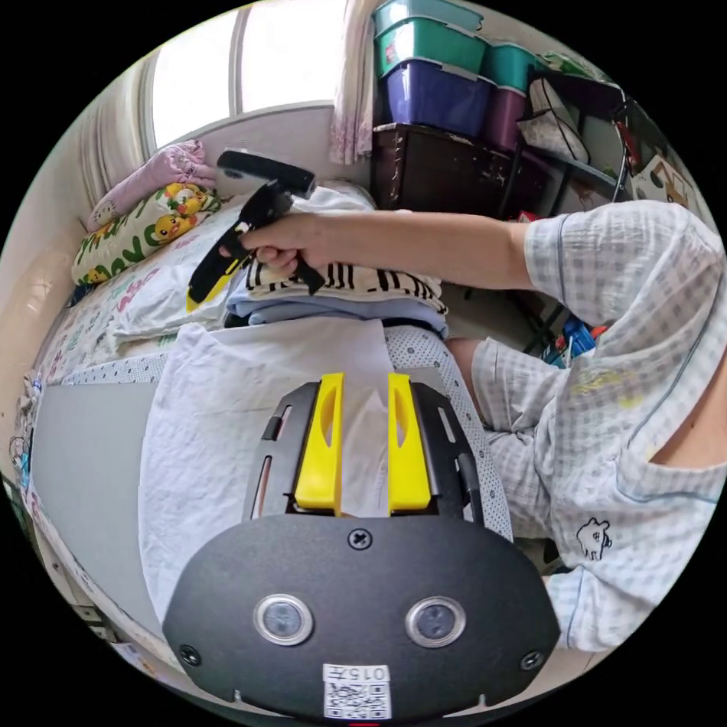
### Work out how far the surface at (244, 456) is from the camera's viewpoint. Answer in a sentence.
Looking through the camera, the surface at (244, 456) is about 10.0 in away.

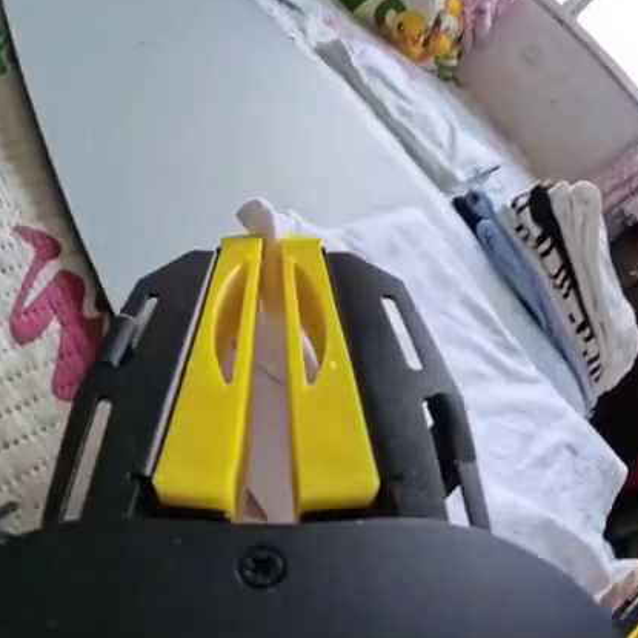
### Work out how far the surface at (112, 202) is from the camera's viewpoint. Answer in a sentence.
Looking through the camera, the surface at (112, 202) is about 10.5 in away.

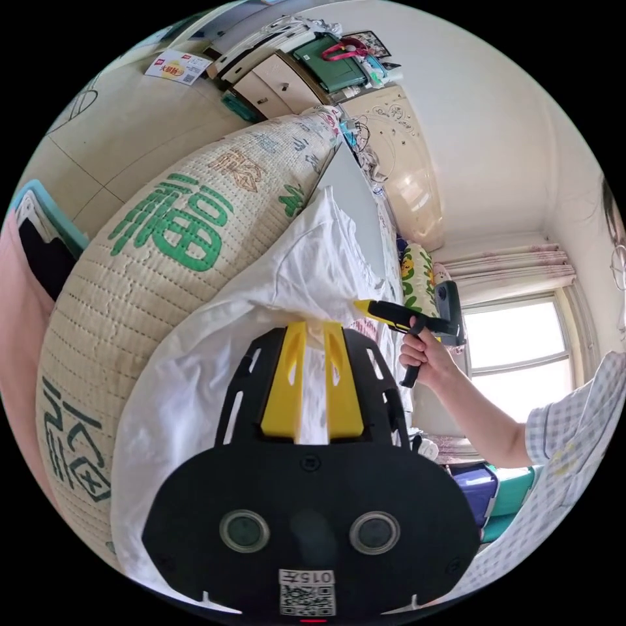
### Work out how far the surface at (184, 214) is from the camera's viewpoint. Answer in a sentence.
Looking through the camera, the surface at (184, 214) is about 5.2 in away.

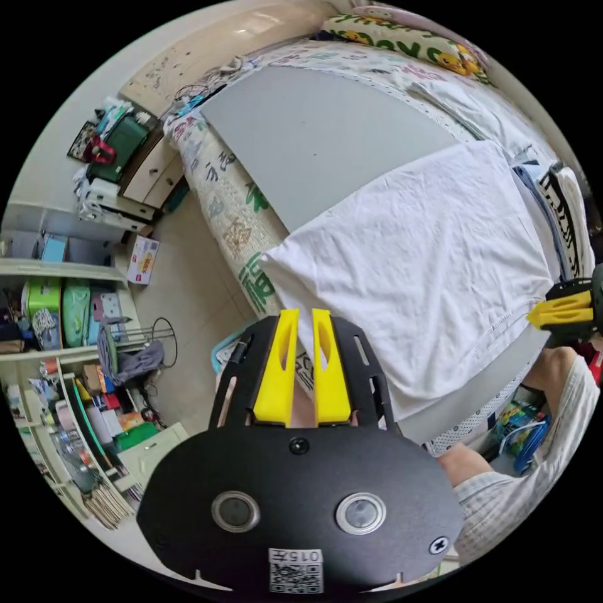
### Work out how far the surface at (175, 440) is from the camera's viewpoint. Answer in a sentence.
Looking through the camera, the surface at (175, 440) is about 45.3 in away.

